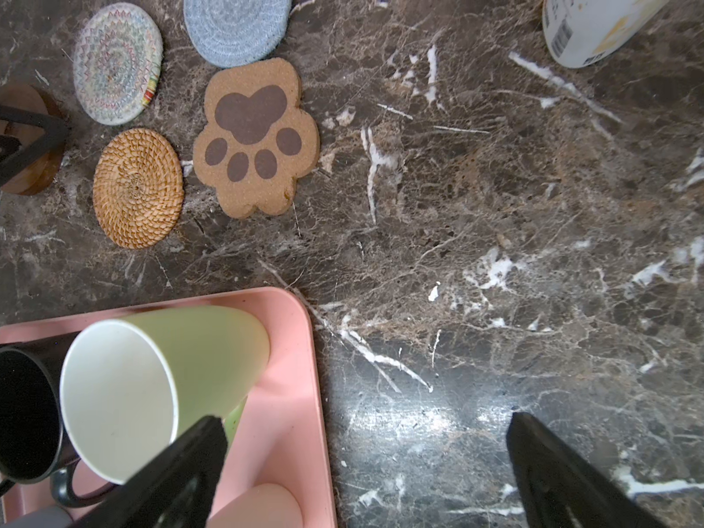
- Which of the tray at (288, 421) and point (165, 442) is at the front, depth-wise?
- point (165, 442)
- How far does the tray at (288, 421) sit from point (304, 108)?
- ~243mm
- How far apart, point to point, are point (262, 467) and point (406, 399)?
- ~139mm
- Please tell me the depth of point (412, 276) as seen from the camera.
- ~223mm
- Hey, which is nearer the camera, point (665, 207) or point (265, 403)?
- point (665, 207)
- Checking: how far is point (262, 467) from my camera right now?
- ~258mm
